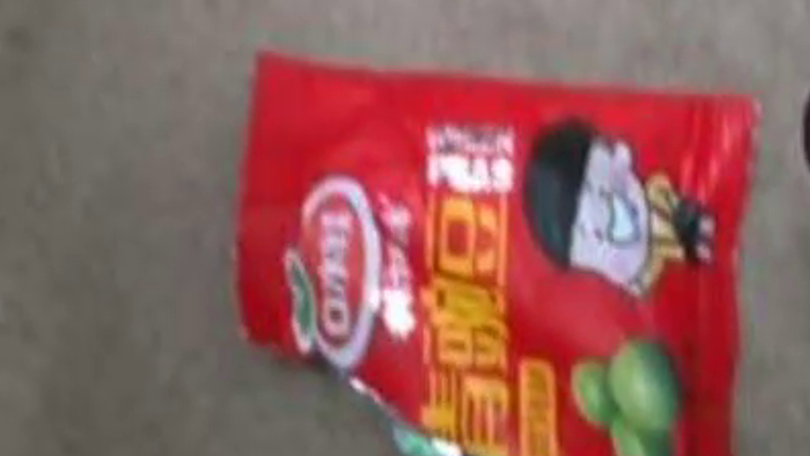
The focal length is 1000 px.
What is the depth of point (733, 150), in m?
0.135
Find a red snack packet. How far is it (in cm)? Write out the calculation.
Pixel: (504, 256)
Edge pixels: (239, 301), (736, 345)
Size in the image = sqrt((736 - 239)**2 + (345 - 301)**2) = 499 px
Actual size ~ 6.8 cm
Depth = focal length * actual size / size in the image = 1000 * 6.8 / 499 = 13.6 cm
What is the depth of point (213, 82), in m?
0.160
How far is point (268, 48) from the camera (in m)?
0.161
